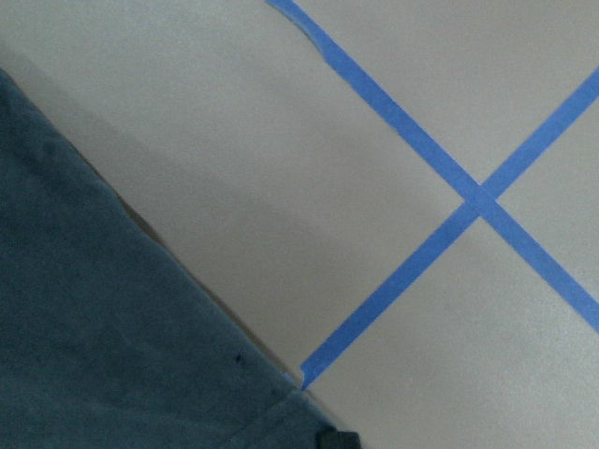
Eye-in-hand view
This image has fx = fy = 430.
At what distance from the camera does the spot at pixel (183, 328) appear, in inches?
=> About 8.1 inches from the camera.
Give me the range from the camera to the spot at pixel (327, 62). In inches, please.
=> Approximately 8.3 inches.
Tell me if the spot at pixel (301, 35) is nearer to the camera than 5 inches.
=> no
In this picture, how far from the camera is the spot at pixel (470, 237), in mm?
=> Its depth is about 208 millimeters.
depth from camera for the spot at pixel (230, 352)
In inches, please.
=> 8.0 inches from the camera.
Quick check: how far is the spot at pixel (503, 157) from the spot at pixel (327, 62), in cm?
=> 9.7 centimeters or so.
